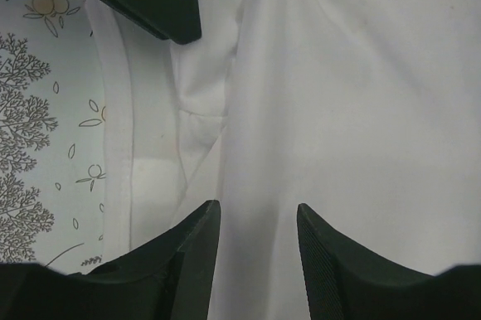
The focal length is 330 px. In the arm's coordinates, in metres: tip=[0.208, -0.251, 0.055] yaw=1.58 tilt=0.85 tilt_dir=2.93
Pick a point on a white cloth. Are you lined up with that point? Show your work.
White cloth: pixel (363, 95)
Where the gripper would land if lowered straight down: (244, 201)
Offset right in the picture ≈ 0.067 m
Offset up in the picture ≈ 0.058 m
Picture right, in the arm's axes = (cos(yaw), sin(yaw)) = (cos(1.58), sin(1.58)) = (-0.009, 1.000)
Picture up, in the arm's axes = (-sin(yaw), cos(yaw)) = (-1.000, -0.009)
Move = offset right × picture right + offset up × picture up = 0.067 × (-0.009, 1.000) + 0.058 × (-1.000, -0.009) = (-0.059, 0.066) m
Goal = tip + move = (0.208, -0.251) + (-0.059, 0.066) = (0.149, -0.185) m
Length of the move = √((-0.059)² + 0.066²) = 0.089 m
Lined up (within 0.02 m)? 0.089 ≥ 0.02, so no
